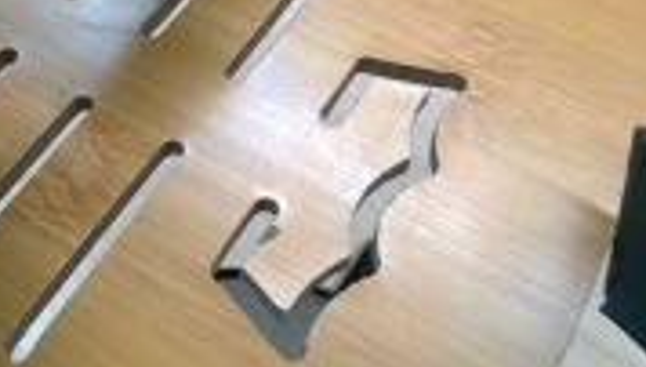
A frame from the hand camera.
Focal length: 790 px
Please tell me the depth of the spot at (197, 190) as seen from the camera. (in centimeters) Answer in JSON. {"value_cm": 9.3}
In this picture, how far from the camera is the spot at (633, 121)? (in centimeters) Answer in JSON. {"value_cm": 9.9}
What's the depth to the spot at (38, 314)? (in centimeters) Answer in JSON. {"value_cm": 8.6}
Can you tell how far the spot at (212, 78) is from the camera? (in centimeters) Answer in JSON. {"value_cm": 10.0}
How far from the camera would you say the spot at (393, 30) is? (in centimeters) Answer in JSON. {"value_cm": 10.4}
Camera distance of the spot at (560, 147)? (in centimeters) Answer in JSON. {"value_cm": 9.7}
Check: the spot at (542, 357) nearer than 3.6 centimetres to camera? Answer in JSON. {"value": false}
